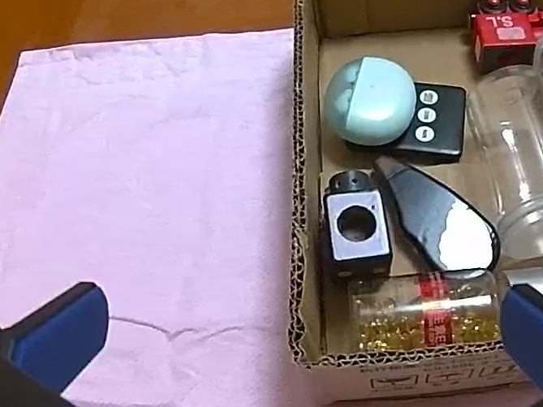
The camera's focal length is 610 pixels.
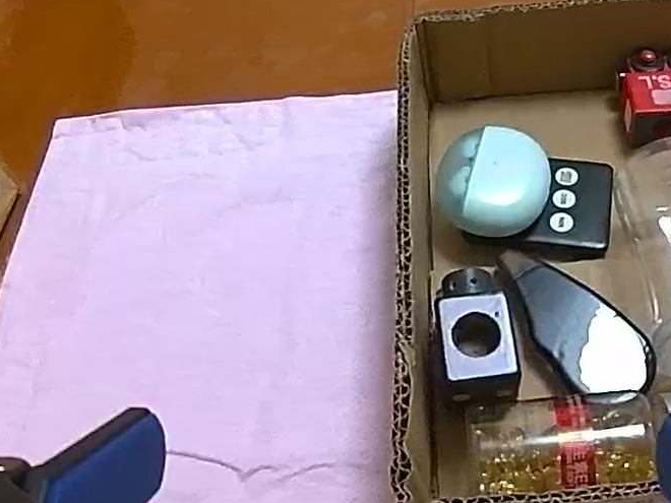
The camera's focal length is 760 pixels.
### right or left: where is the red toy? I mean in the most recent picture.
Right.

